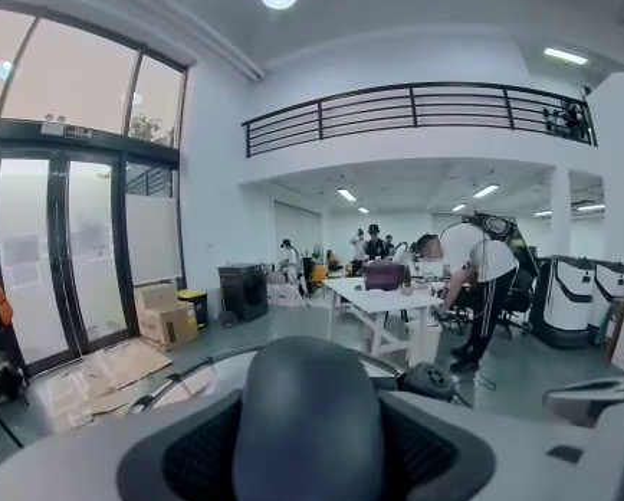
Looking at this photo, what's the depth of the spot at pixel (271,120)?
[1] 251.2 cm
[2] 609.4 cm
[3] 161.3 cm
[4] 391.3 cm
4
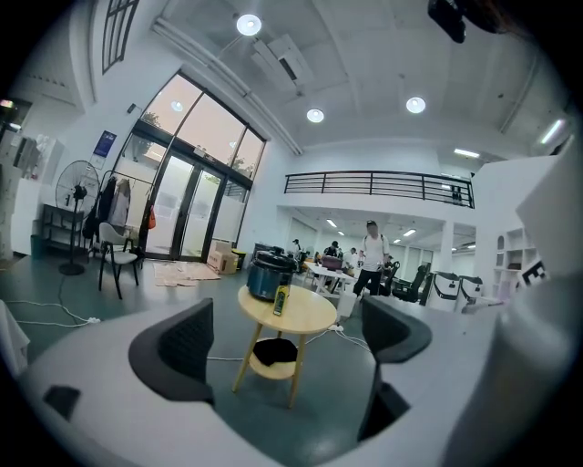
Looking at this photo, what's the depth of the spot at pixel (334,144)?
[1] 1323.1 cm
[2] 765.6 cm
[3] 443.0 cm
3
